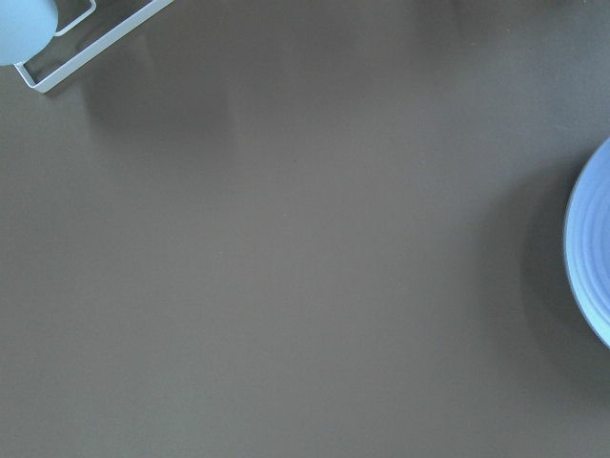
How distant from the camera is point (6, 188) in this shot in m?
0.377

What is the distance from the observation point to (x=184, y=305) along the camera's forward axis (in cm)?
37.2

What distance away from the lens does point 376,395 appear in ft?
1.205

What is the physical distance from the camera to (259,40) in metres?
0.373

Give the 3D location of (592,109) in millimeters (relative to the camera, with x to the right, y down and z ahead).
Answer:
(238, -101, 366)

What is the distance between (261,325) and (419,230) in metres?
0.154

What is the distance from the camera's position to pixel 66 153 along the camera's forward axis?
1.235ft

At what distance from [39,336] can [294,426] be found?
0.229 m

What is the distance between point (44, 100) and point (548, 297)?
455 mm

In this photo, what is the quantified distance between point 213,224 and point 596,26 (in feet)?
1.180

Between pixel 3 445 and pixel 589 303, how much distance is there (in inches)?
19.51

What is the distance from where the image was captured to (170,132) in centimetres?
37.4

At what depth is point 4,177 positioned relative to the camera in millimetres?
377

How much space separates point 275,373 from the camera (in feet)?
1.213

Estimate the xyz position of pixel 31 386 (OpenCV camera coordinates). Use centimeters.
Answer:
(-23.2, 13.2, 37.5)

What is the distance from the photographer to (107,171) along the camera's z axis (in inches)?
14.77

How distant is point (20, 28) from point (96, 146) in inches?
4.35

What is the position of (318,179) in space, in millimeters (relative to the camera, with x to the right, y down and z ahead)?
(11, -43, 370)
